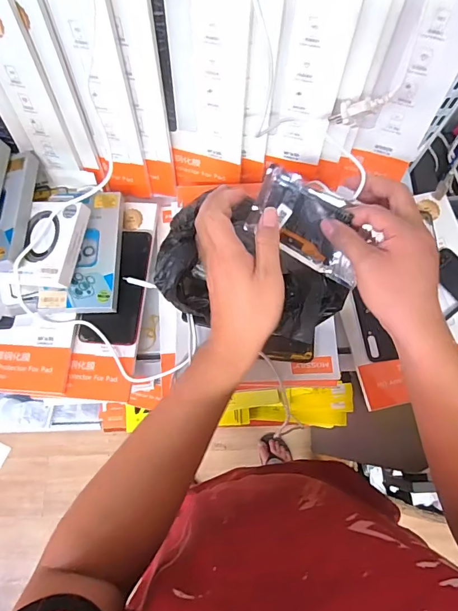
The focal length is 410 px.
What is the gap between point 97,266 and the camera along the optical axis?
511 mm

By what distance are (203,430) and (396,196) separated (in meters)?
0.29

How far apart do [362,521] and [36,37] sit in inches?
21.44

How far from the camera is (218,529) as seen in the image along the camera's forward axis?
361mm

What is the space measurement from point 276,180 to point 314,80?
0.12m

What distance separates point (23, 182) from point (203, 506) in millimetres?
439

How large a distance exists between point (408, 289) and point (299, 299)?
0.371ft

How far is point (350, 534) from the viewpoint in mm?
320

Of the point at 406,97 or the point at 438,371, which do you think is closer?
the point at 438,371

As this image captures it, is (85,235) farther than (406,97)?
Yes

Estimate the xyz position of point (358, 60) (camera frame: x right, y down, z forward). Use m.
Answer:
(0.133, -0.251, 0.422)

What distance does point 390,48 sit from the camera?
41.9 centimetres

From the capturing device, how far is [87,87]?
0.46m

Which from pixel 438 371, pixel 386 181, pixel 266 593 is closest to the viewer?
pixel 266 593

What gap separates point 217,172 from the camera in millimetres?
571

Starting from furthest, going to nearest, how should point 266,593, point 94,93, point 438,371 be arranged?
point 94,93, point 438,371, point 266,593

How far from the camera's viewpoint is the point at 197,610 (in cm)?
24.6

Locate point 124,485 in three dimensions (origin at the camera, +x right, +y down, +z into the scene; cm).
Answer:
(-9.0, 15.5, 35.6)

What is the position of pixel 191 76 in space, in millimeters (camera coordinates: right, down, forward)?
(-42, -255, 459)

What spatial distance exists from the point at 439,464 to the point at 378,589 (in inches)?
6.72

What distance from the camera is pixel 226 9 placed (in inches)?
15.26

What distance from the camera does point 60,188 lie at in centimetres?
57.2

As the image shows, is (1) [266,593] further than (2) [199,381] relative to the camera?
No
